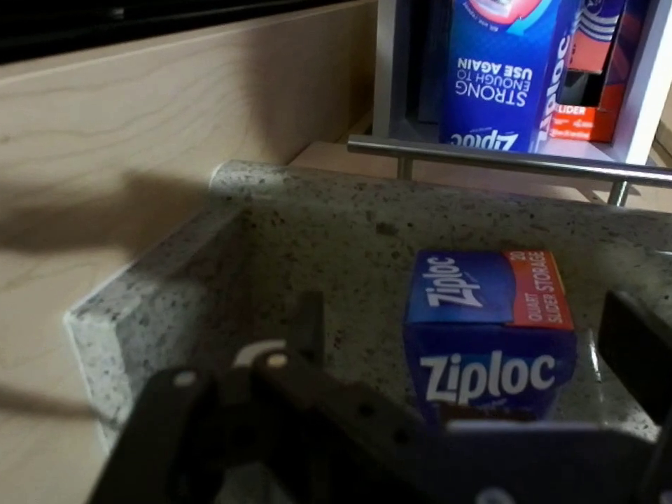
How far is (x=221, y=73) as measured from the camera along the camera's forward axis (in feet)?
0.876

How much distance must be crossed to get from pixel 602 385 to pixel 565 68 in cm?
29.6

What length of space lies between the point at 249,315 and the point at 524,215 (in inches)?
6.19

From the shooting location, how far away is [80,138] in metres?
0.183

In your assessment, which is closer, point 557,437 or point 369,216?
point 557,437

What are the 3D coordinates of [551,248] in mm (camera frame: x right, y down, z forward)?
(99, -1, 230)

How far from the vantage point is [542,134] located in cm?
44.4

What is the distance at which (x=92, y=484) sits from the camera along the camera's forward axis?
212 millimetres

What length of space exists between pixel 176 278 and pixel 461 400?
0.404ft

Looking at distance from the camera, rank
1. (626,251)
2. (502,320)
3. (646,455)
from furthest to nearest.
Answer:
(626,251)
(502,320)
(646,455)

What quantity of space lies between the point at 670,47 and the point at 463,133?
171mm

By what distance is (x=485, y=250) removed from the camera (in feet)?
0.779

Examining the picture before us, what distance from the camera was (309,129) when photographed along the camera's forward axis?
0.405 meters

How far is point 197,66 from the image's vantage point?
0.247 meters

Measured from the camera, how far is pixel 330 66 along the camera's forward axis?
43.2 cm

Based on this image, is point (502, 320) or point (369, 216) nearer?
point (502, 320)

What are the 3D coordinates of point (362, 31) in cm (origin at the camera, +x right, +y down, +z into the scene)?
(2.6, -21.9, 50.8)
